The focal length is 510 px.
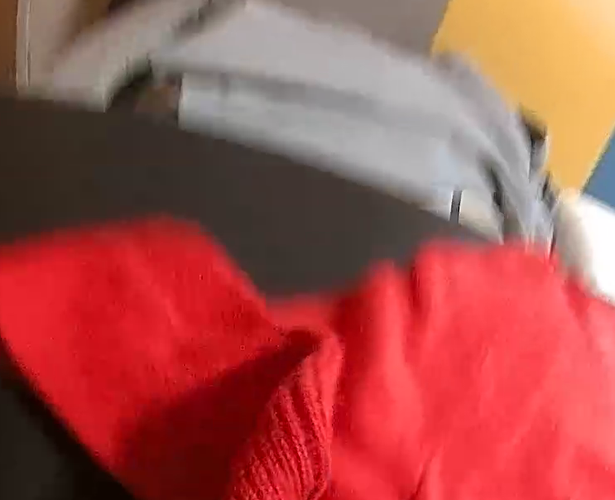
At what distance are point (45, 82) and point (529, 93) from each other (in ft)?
2.44

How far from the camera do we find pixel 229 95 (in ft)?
1.84

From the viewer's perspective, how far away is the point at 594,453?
0.24 metres

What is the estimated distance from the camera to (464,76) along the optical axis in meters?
0.74

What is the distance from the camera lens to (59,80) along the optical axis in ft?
1.43

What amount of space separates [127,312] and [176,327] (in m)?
0.02

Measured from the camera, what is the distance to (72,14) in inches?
41.97

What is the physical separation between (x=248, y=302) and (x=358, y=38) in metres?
0.63

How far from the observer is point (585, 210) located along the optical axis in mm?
782

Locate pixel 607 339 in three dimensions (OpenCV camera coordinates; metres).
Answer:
(0.223, 0.051, 0.326)

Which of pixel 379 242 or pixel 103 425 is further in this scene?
pixel 379 242

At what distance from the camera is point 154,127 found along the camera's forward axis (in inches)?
14.30

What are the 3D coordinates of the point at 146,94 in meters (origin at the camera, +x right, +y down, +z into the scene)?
(-0.175, -0.186, 0.548)

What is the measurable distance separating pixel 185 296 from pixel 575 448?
217 millimetres

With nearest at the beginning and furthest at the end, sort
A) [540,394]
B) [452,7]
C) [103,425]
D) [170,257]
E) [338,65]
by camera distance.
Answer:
[103,425], [170,257], [540,394], [338,65], [452,7]

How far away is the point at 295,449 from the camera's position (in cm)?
11.3

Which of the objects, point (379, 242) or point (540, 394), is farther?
point (379, 242)

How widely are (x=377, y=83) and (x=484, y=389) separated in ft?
1.61

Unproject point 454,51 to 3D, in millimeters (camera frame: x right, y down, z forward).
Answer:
(240, -336, 770)

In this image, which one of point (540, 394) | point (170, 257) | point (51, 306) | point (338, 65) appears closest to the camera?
point (51, 306)

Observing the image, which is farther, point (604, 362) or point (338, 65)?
point (338, 65)

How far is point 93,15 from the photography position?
3.506ft

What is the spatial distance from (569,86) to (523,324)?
0.69 m
